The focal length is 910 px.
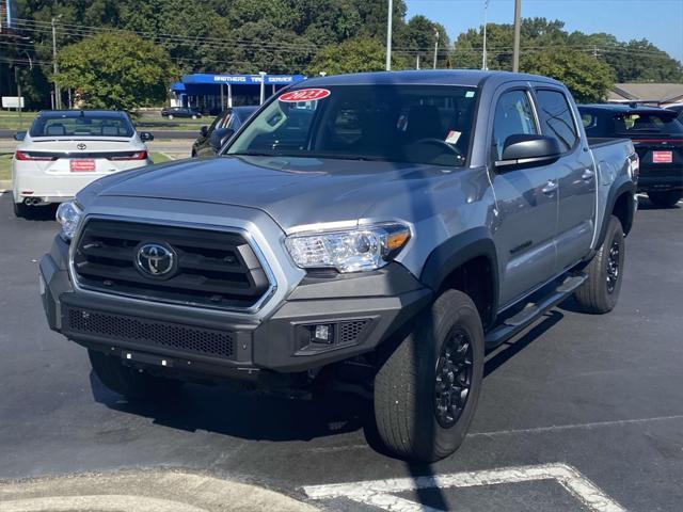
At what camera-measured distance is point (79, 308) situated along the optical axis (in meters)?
4.37

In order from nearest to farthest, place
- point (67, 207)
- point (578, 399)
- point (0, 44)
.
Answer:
point (67, 207) → point (578, 399) → point (0, 44)

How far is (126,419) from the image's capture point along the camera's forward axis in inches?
207

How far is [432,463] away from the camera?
462cm

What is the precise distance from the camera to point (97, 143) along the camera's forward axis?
39.7ft

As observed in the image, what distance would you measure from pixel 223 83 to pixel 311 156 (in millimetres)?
74013

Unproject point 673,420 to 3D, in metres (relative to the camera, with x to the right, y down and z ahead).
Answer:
(1.95, 0.97, 5.33)

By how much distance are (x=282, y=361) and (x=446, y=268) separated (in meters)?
0.95

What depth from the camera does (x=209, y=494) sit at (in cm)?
425

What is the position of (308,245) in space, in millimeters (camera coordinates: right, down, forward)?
(-145, -45, 4035)

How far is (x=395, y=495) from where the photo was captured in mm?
4262

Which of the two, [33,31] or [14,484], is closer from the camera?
[14,484]

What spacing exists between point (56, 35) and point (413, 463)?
72.6 m

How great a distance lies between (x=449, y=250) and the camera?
441 centimetres

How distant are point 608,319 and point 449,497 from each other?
4.03 m

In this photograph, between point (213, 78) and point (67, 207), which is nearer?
point (67, 207)

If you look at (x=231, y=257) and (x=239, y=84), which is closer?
(x=231, y=257)

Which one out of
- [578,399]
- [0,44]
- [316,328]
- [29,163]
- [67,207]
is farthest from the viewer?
[0,44]

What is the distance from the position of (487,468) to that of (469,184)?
1.49 metres

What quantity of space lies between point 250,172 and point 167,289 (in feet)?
2.95

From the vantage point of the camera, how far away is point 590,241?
22.8 feet

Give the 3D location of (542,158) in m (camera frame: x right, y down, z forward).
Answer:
(1.18, -0.57, 5.32)

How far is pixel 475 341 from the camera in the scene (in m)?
4.78
